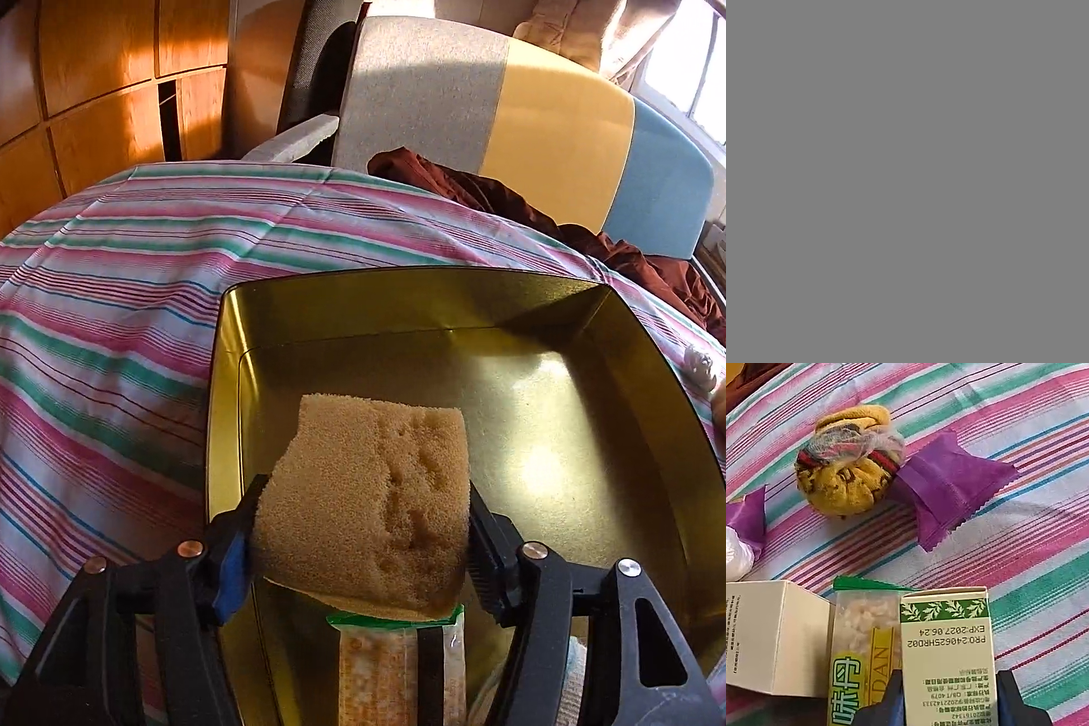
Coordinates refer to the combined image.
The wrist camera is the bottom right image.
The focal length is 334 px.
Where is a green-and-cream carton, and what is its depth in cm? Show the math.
Position in the image: (946, 689)
Endpoints: (905, 697), (996, 690)
Apparent size = √((996 − 905)² + (697 − 690)²) = 91 px
Physical size ≈ 2.9 cm
Distance = focal length × physical size ÷ apparent size = 334 × 2.9 ÷ 91 = 10.6 cm
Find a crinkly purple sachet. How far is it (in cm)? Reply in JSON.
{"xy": [952, 483], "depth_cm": 14.7}
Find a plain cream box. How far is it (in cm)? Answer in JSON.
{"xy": [751, 641], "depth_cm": 12.6}
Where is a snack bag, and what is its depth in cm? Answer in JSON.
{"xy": [860, 646], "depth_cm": 14.5}
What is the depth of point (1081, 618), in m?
0.144
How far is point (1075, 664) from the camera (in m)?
0.139
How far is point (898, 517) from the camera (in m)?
0.184
